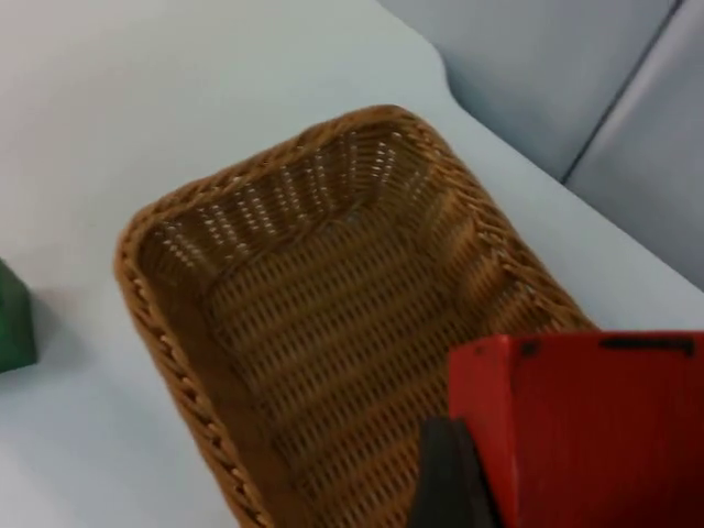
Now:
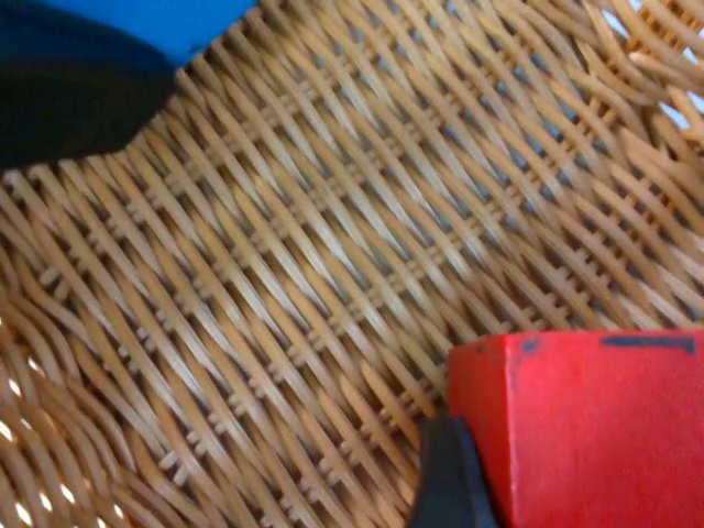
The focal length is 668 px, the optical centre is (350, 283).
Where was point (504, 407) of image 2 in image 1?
moved
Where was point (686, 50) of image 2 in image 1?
hidden
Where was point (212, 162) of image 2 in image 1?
[332, 363]
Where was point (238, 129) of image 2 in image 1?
[343, 351]
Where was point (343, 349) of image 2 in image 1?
[377, 445]
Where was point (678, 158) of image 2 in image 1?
hidden
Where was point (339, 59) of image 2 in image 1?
[385, 329]
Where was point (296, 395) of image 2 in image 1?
[357, 461]
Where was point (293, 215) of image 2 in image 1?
[361, 389]
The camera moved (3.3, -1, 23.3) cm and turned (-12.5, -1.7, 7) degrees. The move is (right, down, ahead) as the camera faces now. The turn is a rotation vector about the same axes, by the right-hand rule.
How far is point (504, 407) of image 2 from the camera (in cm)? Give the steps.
Same point in image 1: it moved, so can't triangulate
Estimated depth ≈ 8.7 cm
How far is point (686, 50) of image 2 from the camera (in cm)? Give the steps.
Same point in image 1: hidden, so can't triangulate
Estimated depth ≈ 14.0 cm
